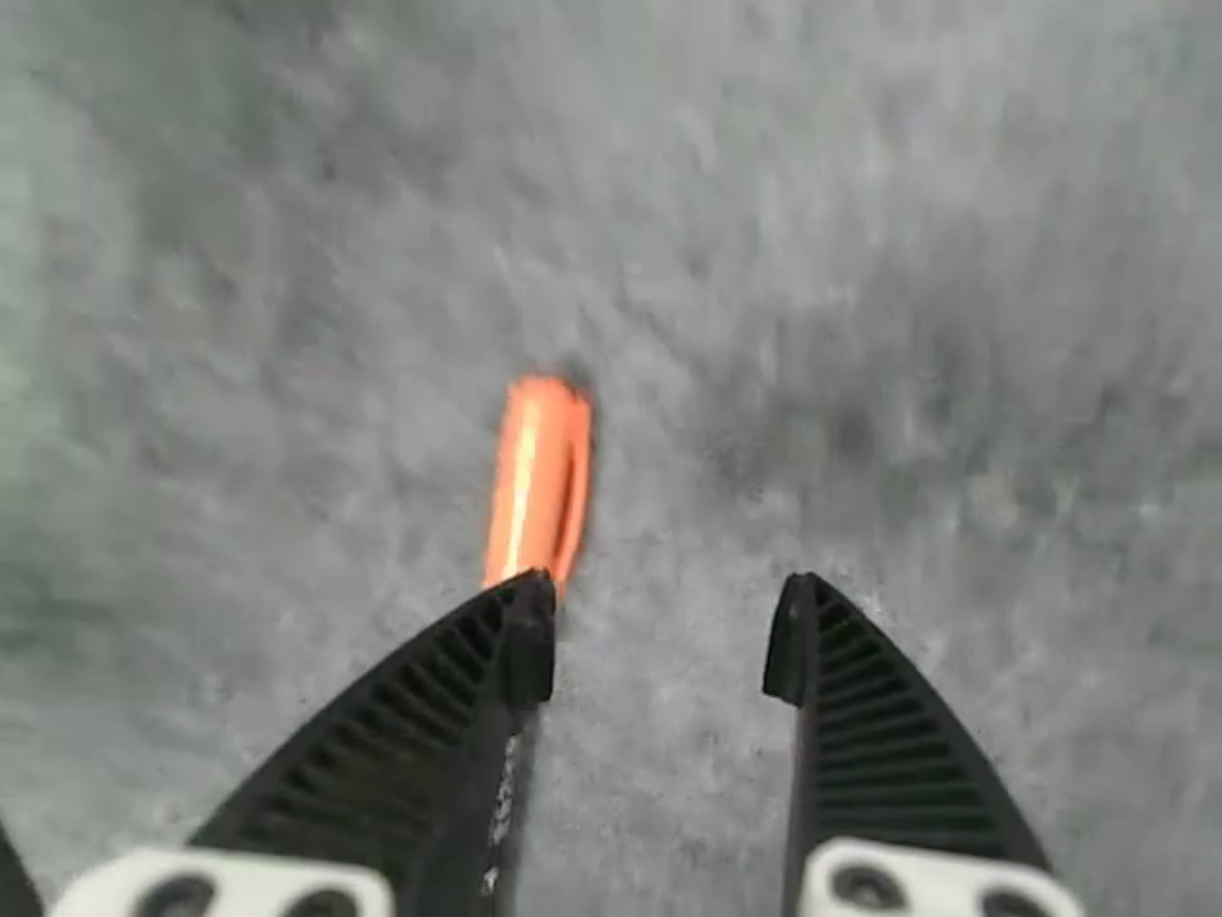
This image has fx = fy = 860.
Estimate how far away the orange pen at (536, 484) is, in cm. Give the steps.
Actual size ≈ 1.8 cm
Endpoints: (493, 479), (588, 492)
Apparent size = √((588 − 493)² + (492 − 479)²) = 96 px
Distance = focal length × actual size / apparent size = 860 × 1.8 / 96 = 16.1 cm
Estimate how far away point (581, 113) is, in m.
0.153
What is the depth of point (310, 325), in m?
0.162
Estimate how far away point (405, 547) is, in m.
0.168
